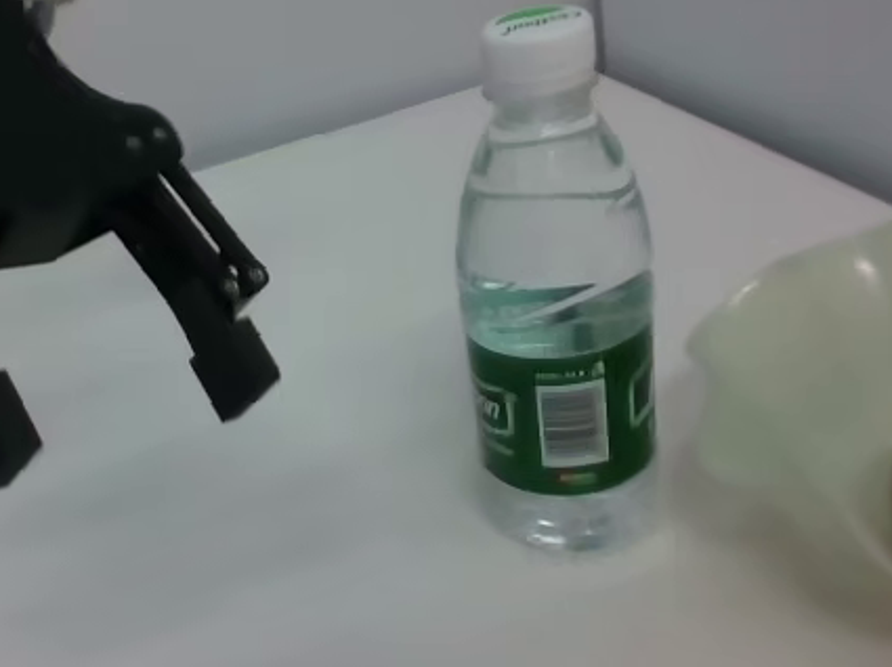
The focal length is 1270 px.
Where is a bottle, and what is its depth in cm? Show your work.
Location: (555, 227)
Opposite edges: (549, 7), (560, 548)
Span in pixels = √((560 − 549)² + (548 − 7)²) = 541 px
True span ≈ 17.8 cm
Depth = focal length × true span ÷ span in pixels = 1270 × 17.8 ÷ 541 = 41.8 cm
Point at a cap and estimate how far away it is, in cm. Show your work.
Location: (540, 49)
Opposite edges: (483, 54), (595, 54)
Span in pixels = 595 − 483 = 112 px
True span ≈ 3.1 cm
Depth = focal length × true span ÷ span in pixels = 1270 × 3.1 ÷ 112 = 35.2 cm
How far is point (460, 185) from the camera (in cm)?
72.1
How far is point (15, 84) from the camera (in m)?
0.31
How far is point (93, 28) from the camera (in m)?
0.78
